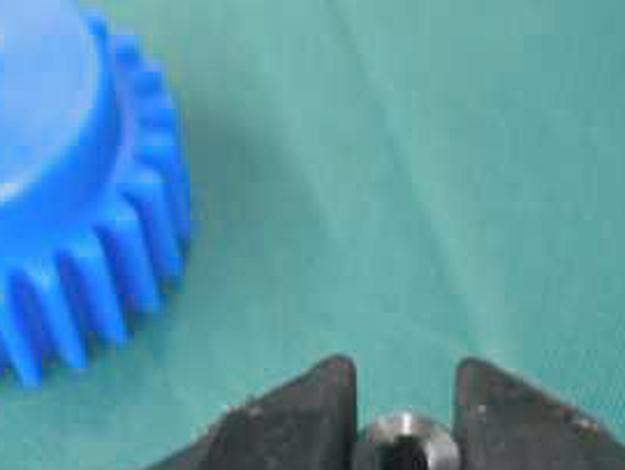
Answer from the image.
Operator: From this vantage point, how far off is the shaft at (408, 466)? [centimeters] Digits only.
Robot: 14.3
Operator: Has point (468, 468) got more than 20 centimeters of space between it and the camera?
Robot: no
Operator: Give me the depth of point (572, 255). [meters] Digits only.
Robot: 0.305
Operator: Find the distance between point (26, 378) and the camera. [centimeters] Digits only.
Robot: 29.1
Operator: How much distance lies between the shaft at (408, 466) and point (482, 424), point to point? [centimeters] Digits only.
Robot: 1.8
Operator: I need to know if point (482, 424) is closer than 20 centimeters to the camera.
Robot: yes
